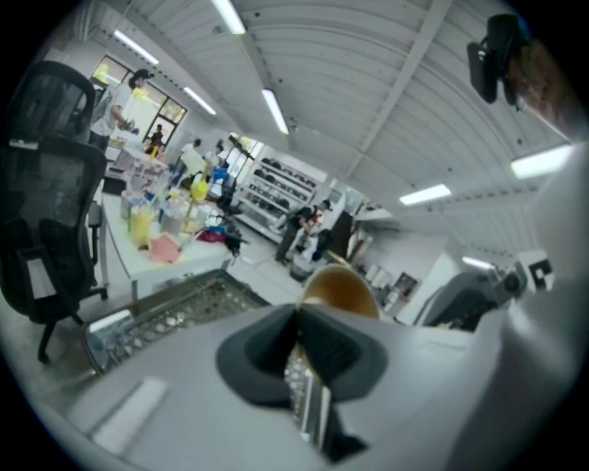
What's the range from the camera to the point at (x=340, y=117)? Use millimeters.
1786 millimeters.

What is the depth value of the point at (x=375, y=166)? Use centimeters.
248.5 centimeters.

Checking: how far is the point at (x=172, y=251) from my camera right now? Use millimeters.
370 millimeters.

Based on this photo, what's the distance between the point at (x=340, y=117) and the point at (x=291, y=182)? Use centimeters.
210.5 centimeters.

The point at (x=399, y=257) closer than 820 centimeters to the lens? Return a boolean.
True

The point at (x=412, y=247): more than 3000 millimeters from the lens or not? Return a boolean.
True

